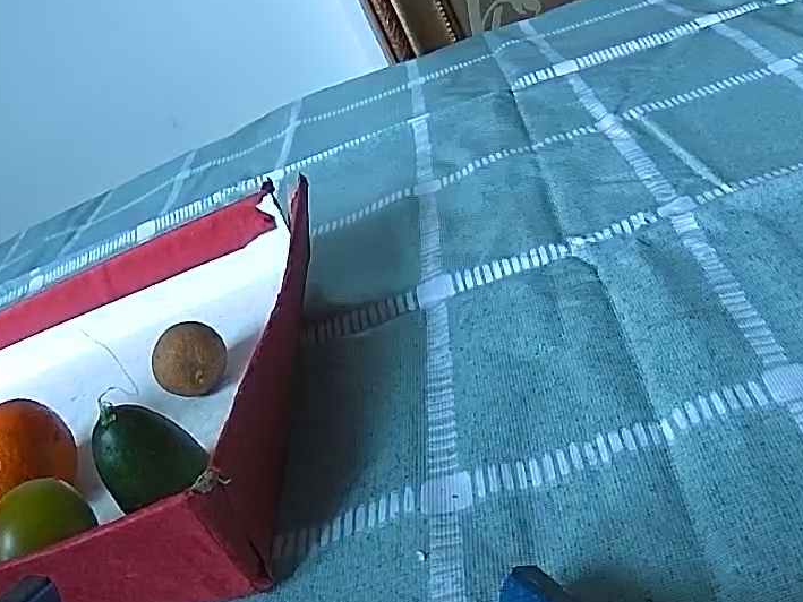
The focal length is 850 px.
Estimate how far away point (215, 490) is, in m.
0.193
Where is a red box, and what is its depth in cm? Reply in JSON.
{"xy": [193, 549], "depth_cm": 19.6}
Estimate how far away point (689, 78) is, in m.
0.350
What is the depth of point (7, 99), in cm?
85.6
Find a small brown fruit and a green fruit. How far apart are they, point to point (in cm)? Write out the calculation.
Small brown fruit: pixel (187, 354), depth ≈ 29.1 cm
Green fruit: pixel (150, 456), depth ≈ 23.1 cm
Gap in the image plane ≈ 3.1 cm
Depth gap = 29.1 − 23.1 = 6.0 cm
Total distance = √(gap in the image plane² + depth gap²) = √(3.1² + 6.0²) = 6.8 cm
